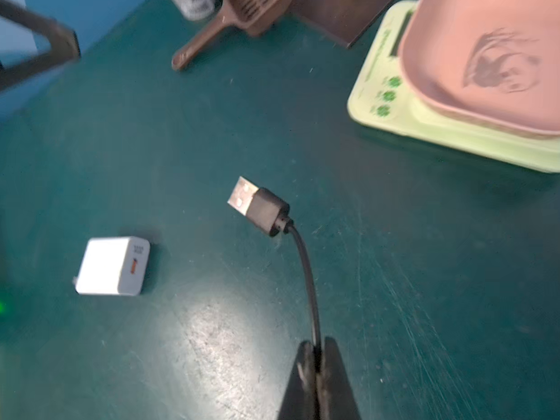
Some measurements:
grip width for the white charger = 6.5 cm
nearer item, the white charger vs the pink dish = The pink dish
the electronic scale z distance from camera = 29.1 cm
